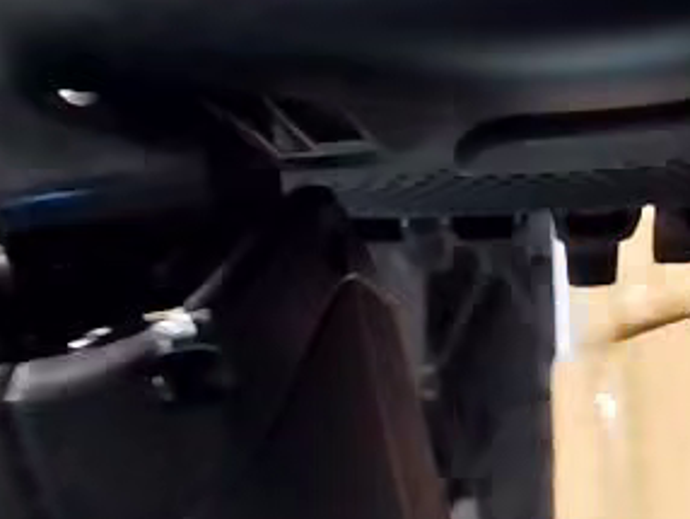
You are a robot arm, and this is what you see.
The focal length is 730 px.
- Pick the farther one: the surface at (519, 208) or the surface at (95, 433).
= surface at (519, 208)
